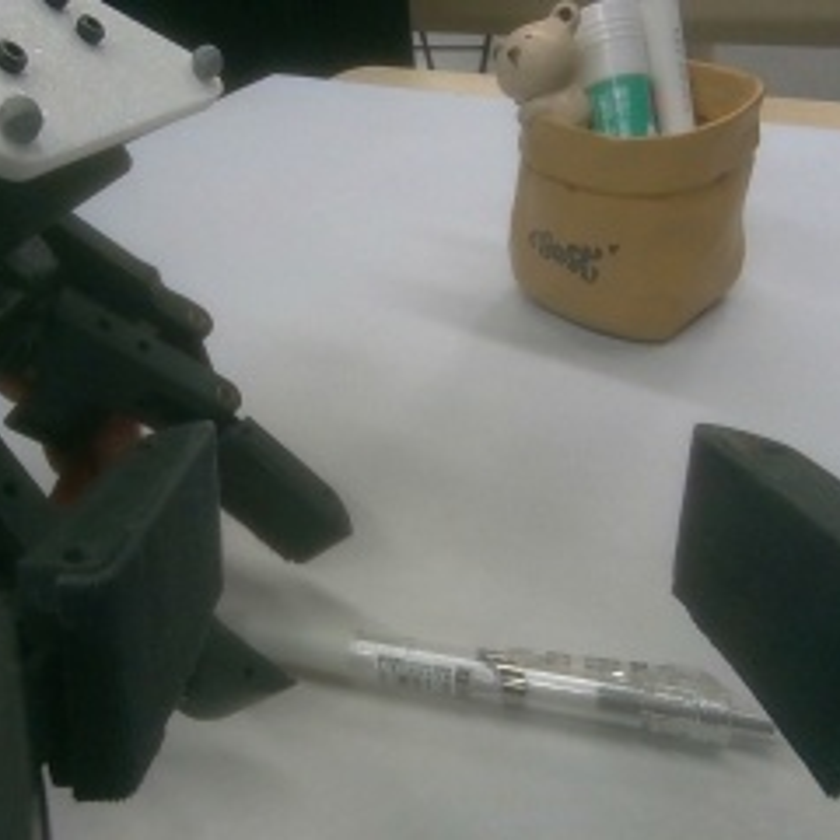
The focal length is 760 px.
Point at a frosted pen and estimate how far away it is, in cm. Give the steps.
Position in the image: (663, 698)
Edges: (559, 713), (569, 654)
Apparent span = √((569 - 559)² + (713 - 654)²) = 60 px
Actual span ≈ 1.3 cm
Depth = focal length · actual span / apparent span = 760 · 1.3 / 60 = 16.5 cm
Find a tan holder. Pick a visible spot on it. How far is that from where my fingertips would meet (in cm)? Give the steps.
Where the fingertips would meet: pixel (440, 464), depth ≈ 11.2 cm
Tan holder: pixel (624, 215), depth ≈ 24.5 cm
Ahead = object depth - fingertip depth = 24.5 - 11.2 = 13.3 cm
Right of the fingertips ≈ 7.0 cm
Down from the fingertips ≈ -7.3 cm
Distance = √(ahead² + right² + down²) = √(13.3² + 7.0² + (-7.3)²) = 16.7 cm
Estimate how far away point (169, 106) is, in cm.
13.8
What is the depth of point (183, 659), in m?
0.083
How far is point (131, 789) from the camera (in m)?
0.071
